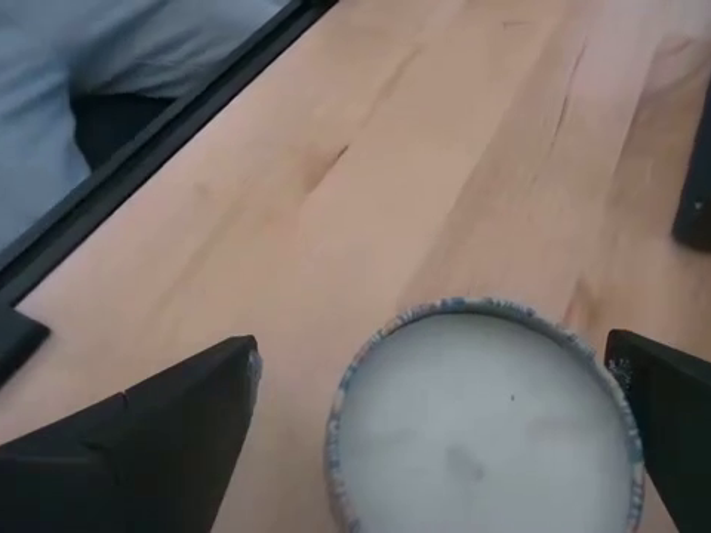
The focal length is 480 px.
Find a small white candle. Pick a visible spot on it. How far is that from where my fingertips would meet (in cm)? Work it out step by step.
Where the fingertips would meet: at (437, 348), depth ≈ 10.9 cm
Small white candle: at (485, 415), depth ≈ 9.5 cm
Forward = object depth - fingertip depth = 9.5 - 10.9 = -1.4 cm
Right of the fingertips ≈ 0.8 cm
Down from the fingertips ≈ 1.1 cm
Straight-line distance = sqrt(forward^2 + right^2 + down^2) = sqrt((-1.4)^2 + 0.8^2 + 1.1^2) = 2.0 cm
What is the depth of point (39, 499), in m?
0.049
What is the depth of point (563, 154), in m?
0.178
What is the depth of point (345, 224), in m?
0.159
